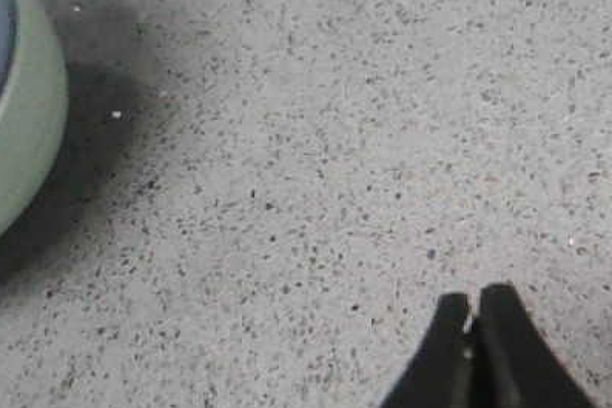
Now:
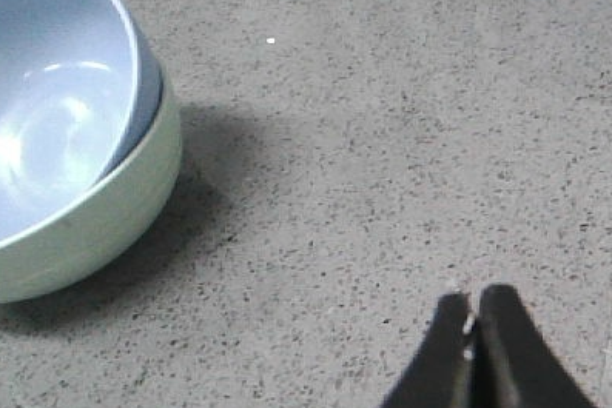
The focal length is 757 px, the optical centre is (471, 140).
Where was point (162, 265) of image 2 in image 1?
[72, 221]
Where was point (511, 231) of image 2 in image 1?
[501, 181]
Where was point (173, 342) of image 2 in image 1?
[100, 331]
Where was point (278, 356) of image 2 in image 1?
[228, 353]
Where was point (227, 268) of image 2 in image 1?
[152, 228]
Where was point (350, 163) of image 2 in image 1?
[291, 73]
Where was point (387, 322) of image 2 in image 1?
[356, 309]
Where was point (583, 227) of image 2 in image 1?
[592, 176]
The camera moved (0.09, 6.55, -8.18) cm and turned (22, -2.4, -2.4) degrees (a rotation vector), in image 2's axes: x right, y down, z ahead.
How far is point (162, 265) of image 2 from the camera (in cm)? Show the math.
Same point in image 1: (72, 221)
Lens distortion: small
Without the rotation = (72, 221) rotated by (-22, 2.4, 2.4) degrees = (57, 519)
Parallax in y = 519 - 265 = 254 px
Pixels from centre = 519 - 140 = 379 px
Depth = (focal length × move down - pixels from centre × move ahead) / parallax = (757 × 6.55 - 379 × (-8.18)) / 254 = (4958.35 - (-3100.22)) / 254 = 8058.57 / 254 = 31.7 cm
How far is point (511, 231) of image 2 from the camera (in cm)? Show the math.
Same point in image 1: (501, 181)
Lens distortion: small
Without the rotation = (501, 181) rotated by (-22, 2.4, 2.4) degrees = (529, 497)
Parallax in y = 497 - 231 = 266 px
Pixels from centre = 497 - 140 = 357 px
Depth = (focal length × move down - pixels from centre × move ahead) / parallax = (757 × 6.55 - 357 × (-8.18)) / 266 = (4958.35 - (-2920.26)) / 266 = 7878.61 / 266 = 29.6 cm
